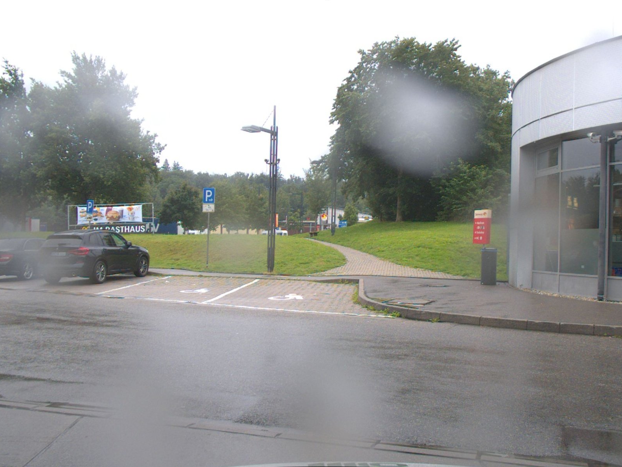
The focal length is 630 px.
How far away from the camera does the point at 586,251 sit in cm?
1452

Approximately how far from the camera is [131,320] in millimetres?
11369

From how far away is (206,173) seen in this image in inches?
996

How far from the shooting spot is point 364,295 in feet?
46.2

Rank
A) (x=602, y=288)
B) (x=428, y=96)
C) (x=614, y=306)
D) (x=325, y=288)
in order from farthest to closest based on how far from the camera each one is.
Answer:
(x=428, y=96) → (x=325, y=288) → (x=602, y=288) → (x=614, y=306)

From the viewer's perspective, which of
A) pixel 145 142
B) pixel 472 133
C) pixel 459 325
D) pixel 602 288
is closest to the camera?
pixel 459 325

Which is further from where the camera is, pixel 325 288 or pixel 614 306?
pixel 325 288

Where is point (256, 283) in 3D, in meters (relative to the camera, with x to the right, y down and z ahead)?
(-1.69, 1.47, 19.54)

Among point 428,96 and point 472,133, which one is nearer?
point 428,96

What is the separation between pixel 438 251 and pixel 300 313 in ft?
53.8

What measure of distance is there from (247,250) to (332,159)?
1758 cm

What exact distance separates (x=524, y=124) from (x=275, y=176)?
32.0ft

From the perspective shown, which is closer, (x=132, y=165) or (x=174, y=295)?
(x=174, y=295)

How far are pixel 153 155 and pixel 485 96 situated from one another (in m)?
28.7

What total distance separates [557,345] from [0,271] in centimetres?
1888

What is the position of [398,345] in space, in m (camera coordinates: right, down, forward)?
(1.22, 1.48, 8.74)

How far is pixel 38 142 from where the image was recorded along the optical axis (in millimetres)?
52137

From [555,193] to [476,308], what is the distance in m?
6.78

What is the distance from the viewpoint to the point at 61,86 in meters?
49.8

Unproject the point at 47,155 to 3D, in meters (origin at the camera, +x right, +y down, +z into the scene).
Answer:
(-20.69, -5.83, 49.73)

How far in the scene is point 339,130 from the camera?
4462 centimetres

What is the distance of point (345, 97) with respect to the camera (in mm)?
41485

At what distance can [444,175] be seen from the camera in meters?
43.1
